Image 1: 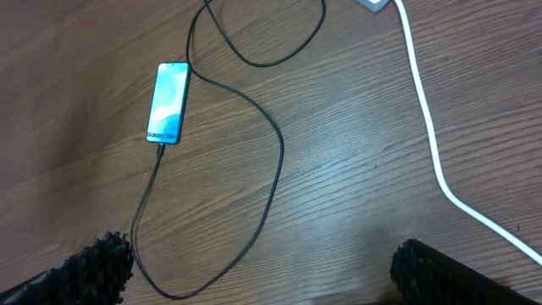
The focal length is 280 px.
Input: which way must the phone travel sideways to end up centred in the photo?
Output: right
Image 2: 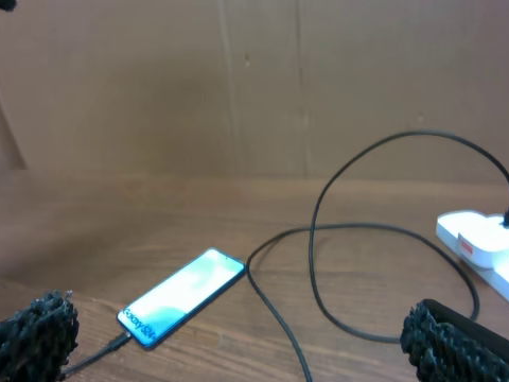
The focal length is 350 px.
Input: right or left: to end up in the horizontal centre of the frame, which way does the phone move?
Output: right
